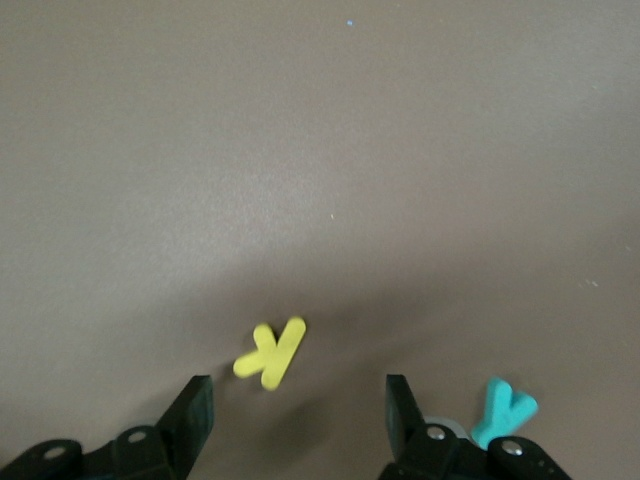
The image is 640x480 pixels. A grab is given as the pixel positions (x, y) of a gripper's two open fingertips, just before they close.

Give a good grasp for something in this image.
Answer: [[228, 324], [313, 365]]

